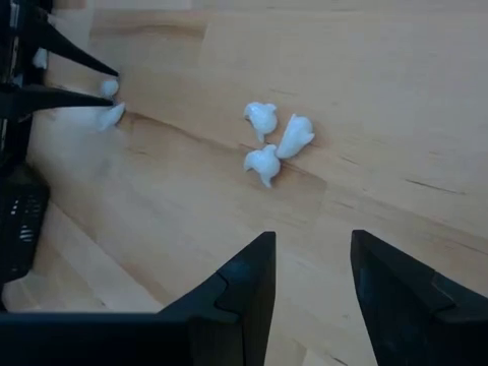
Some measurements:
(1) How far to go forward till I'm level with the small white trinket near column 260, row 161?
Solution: 9.5 cm
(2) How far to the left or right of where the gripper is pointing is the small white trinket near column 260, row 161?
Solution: Left by 2.6 cm
